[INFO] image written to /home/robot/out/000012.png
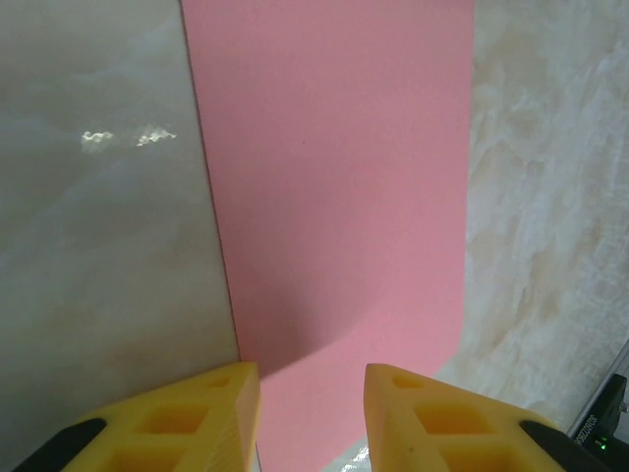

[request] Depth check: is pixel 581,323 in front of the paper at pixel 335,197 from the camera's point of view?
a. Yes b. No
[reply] b
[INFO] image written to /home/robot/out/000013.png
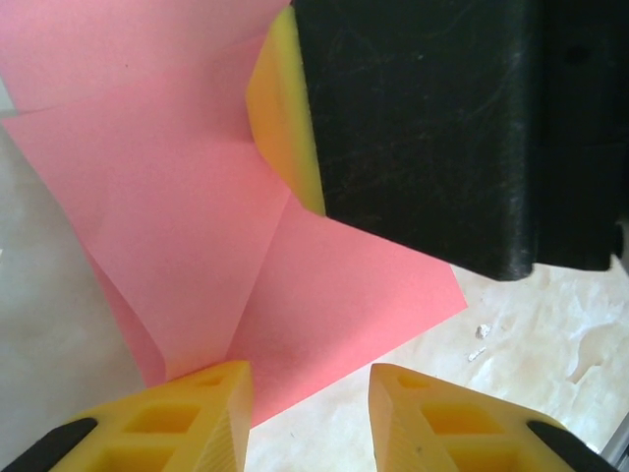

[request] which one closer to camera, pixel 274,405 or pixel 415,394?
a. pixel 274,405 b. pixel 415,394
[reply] b
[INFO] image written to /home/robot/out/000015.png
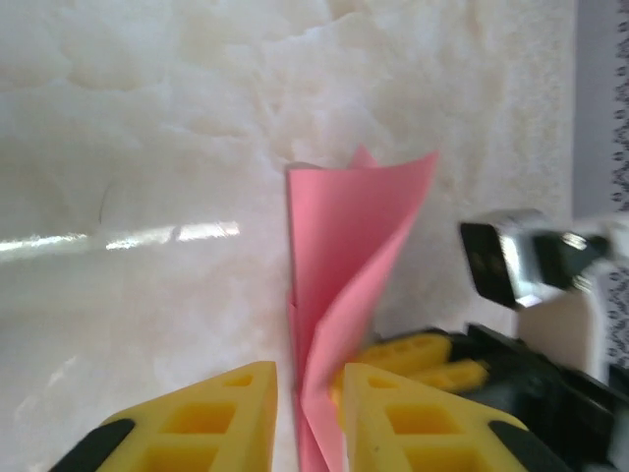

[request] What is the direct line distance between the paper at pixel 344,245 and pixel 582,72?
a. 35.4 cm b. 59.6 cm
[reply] b
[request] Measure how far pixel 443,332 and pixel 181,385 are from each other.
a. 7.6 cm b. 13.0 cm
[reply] b
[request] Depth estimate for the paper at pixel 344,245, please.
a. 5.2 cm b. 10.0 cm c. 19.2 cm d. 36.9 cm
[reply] c
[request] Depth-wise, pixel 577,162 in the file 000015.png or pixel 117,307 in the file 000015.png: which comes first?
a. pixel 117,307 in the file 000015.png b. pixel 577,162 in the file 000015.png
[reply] a
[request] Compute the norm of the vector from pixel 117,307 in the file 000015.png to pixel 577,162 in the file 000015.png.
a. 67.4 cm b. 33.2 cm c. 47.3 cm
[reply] a
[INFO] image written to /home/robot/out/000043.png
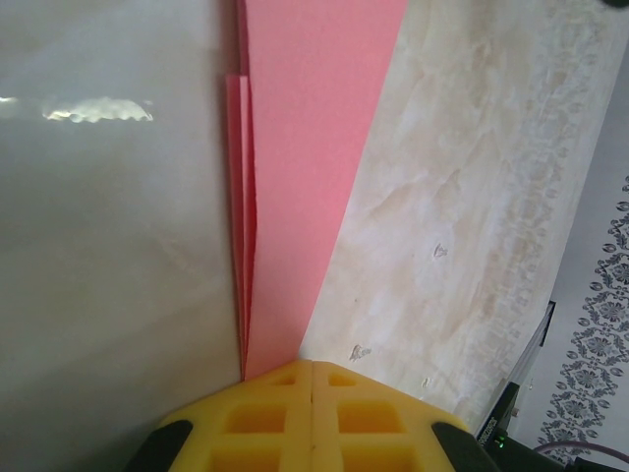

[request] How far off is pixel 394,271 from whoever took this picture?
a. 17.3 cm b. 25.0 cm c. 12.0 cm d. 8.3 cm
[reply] c
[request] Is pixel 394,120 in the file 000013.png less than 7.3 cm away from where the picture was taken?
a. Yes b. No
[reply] a
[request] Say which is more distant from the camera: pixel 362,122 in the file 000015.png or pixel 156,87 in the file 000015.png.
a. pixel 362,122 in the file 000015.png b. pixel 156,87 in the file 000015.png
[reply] a
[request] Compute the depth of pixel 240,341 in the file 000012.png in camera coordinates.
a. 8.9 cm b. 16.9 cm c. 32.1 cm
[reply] a
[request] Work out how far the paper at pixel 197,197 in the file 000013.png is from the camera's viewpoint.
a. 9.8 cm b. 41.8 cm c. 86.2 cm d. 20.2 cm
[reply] a
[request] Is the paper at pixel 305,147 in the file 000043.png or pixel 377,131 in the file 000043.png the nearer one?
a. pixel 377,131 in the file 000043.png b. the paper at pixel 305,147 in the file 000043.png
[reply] b
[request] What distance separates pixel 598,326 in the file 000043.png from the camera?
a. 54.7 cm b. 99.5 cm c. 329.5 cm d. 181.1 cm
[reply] a
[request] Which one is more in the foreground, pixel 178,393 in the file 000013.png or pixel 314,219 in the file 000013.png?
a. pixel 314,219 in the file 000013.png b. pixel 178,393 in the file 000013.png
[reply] b
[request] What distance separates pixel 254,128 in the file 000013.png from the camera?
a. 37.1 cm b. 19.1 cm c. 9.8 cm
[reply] c
